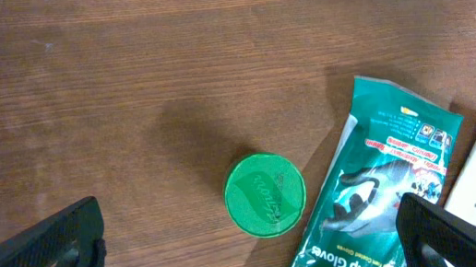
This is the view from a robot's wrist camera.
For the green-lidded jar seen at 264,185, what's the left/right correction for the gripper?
1.1 cm to the right.
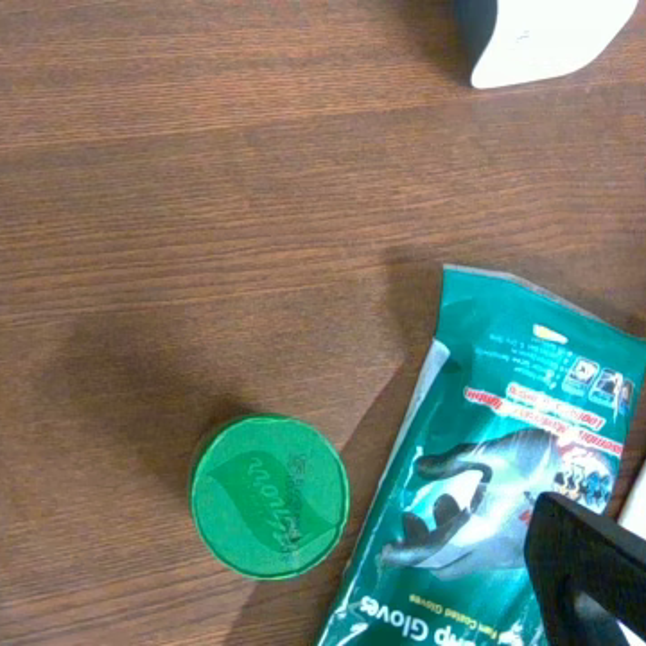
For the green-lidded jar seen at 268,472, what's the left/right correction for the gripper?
1.1 cm to the right.
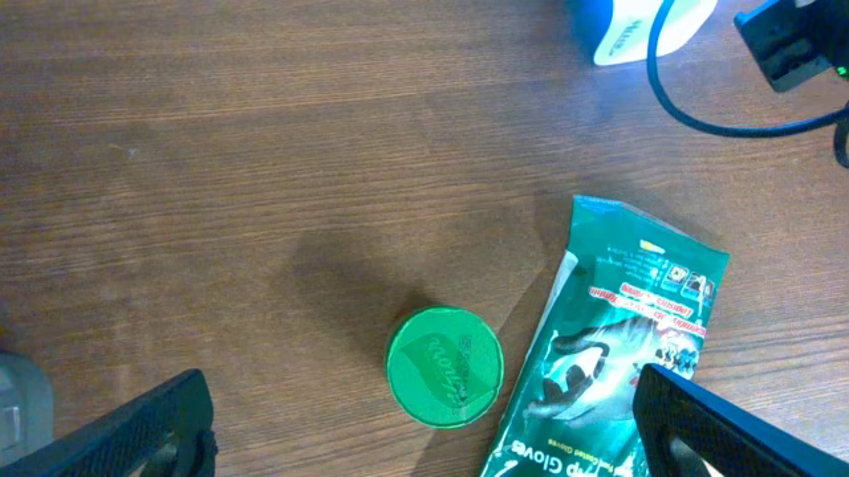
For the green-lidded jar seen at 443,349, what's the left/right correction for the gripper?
1.1 cm to the right.
